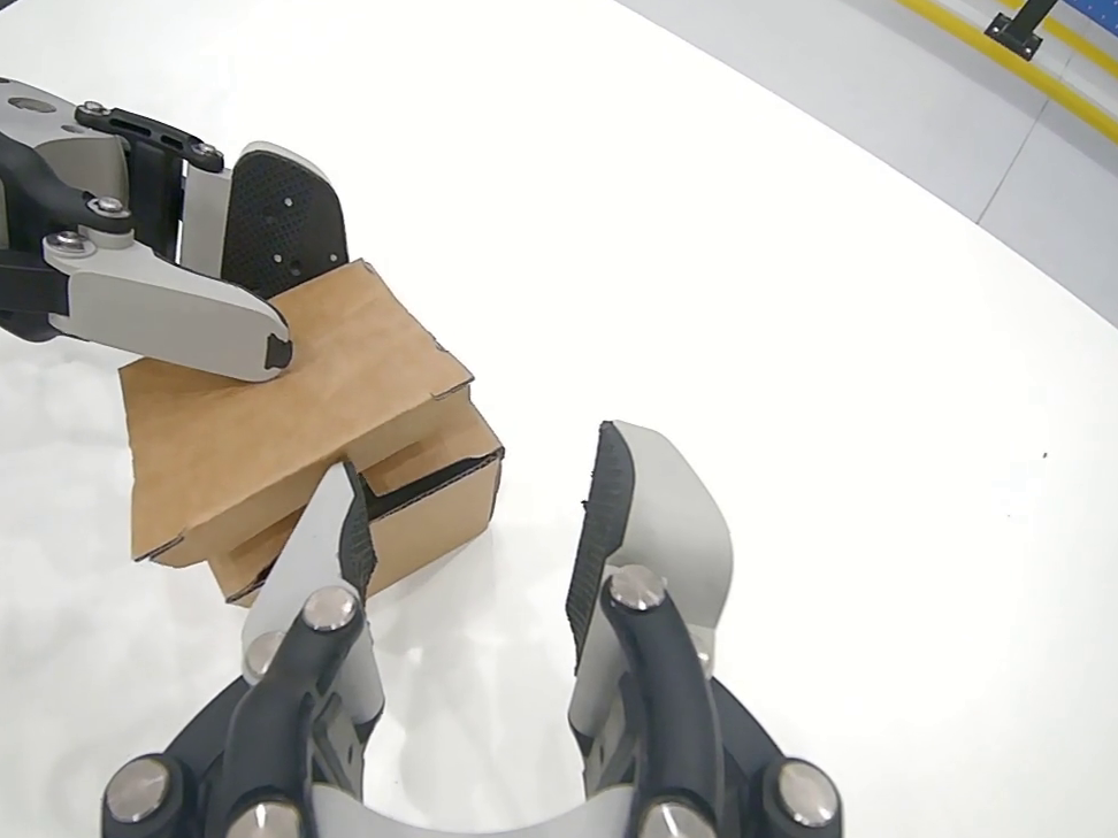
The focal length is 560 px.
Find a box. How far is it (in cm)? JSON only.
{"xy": [229, 460], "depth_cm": 14.1}
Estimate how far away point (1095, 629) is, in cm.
22.5
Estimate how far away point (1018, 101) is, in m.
1.222
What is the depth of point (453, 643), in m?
0.218
